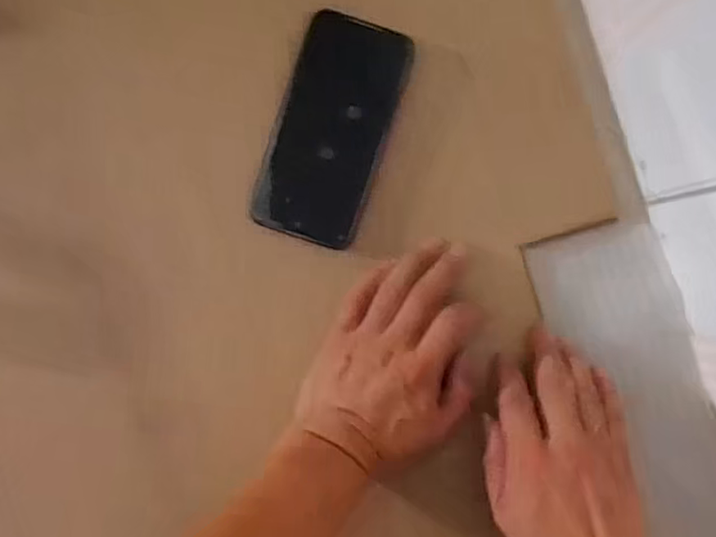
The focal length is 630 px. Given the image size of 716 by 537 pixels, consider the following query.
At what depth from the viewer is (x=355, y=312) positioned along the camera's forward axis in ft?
1.428

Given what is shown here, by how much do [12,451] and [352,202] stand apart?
1.018 ft

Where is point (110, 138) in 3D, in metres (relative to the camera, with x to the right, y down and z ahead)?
(-0.181, -0.096, 0.468)

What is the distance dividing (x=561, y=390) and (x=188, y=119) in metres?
0.330

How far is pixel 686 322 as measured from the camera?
0.448 metres

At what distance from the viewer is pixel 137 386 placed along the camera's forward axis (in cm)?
46.7

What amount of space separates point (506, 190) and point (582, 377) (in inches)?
5.60

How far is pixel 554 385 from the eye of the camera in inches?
16.15

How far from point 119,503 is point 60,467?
5.1cm

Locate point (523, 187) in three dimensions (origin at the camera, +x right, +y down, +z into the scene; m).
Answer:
(0.121, -0.059, 0.453)

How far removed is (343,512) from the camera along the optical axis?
1.211 feet

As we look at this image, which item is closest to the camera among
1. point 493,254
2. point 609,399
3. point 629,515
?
point 629,515

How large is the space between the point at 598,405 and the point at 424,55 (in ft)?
0.876

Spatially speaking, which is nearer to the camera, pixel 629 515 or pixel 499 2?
pixel 629 515

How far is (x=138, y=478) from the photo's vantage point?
46.5cm

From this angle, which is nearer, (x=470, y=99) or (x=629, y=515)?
(x=629, y=515)

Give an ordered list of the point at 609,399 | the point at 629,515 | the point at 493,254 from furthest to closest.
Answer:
the point at 493,254
the point at 609,399
the point at 629,515

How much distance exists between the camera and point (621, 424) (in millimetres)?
405

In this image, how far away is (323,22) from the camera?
44.1cm

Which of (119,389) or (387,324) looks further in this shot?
(119,389)

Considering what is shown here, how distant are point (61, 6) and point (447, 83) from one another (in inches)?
11.23

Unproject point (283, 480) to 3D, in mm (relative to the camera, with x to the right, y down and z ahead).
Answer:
(-40, 114, 342)

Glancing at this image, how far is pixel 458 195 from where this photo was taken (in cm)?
45.3
